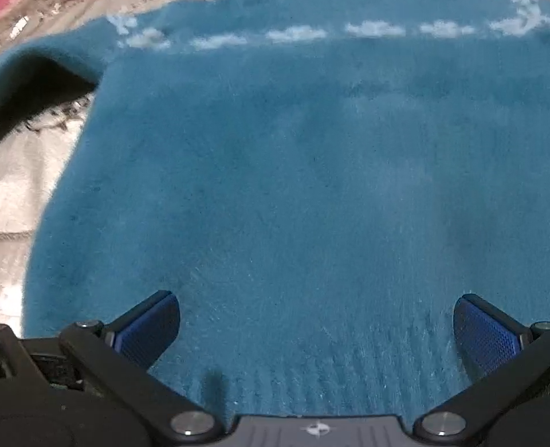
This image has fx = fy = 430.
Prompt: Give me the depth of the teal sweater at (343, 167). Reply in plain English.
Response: Seen from the camera, the teal sweater at (343, 167) lies at a depth of 244mm.

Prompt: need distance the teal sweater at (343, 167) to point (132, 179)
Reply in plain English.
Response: As the crow flies, the teal sweater at (343, 167) to point (132, 179) is 128mm.

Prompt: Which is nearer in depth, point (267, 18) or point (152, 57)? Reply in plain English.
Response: From the camera's viewpoint, the closer of point (267, 18) and point (152, 57) is point (152, 57).

